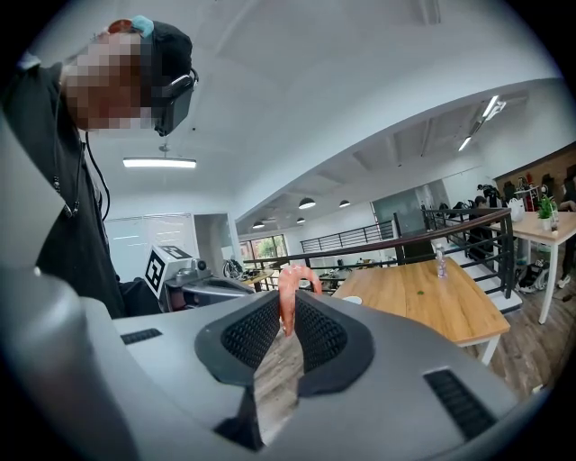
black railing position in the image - (405,241)
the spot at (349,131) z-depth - 123cm
